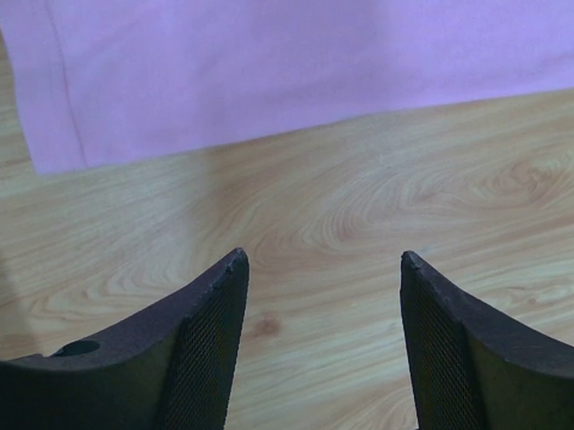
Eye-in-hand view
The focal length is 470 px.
How far off is the surface at 128,357 from whoever took this picture? (Unit: millimeters)
~70 mm.
Check which of the surface at 228,245 and the surface at 199,392 is farther from the camera.
The surface at 228,245.
Give me the depth of the surface at 79,207. (Unit: millimeters)
~261 mm.
Is it the case that the surface at 224,405 lies farther from the camera than the surface at 202,112?
No.
